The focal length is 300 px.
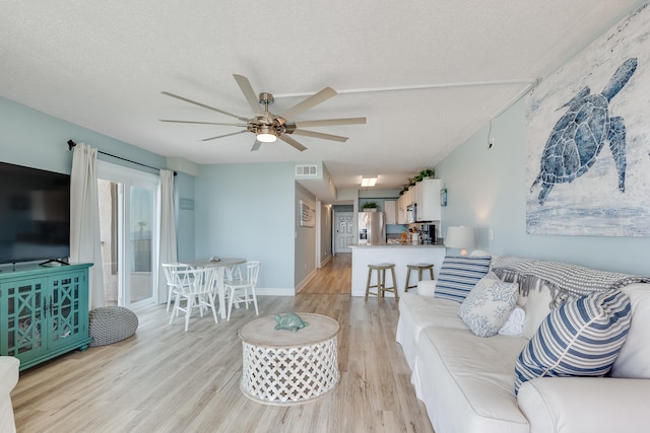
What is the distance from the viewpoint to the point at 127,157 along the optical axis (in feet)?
14.3

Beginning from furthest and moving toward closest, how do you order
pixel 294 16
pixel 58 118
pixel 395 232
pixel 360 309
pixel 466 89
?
pixel 395 232
pixel 360 309
pixel 58 118
pixel 466 89
pixel 294 16

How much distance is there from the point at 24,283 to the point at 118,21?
89.7 inches

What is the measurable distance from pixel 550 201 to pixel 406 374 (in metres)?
1.76

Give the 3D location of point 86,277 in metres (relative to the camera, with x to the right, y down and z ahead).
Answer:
(-2.45, 0.63, 3.13)

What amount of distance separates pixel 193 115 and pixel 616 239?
3.58 metres

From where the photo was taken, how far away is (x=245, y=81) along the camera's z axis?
195 cm

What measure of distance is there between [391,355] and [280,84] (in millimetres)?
2647

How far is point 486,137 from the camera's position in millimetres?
3490

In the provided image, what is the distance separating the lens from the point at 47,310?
2715mm

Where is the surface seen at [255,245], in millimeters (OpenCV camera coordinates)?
(-1294, 548, 5668)

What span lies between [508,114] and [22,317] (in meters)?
4.67

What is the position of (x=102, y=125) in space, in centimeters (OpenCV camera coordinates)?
(-260, -107, 356)

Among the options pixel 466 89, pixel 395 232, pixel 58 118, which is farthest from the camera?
pixel 395 232

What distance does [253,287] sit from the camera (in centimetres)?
441

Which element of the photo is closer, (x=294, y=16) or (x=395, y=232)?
(x=294, y=16)

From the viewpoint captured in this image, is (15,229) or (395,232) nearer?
(15,229)

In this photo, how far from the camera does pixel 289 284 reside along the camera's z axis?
5.57 m

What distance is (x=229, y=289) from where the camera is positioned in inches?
177

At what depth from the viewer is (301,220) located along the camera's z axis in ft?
20.2

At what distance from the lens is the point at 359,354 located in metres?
2.93

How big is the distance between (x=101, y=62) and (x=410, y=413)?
128 inches

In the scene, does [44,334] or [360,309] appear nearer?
[44,334]
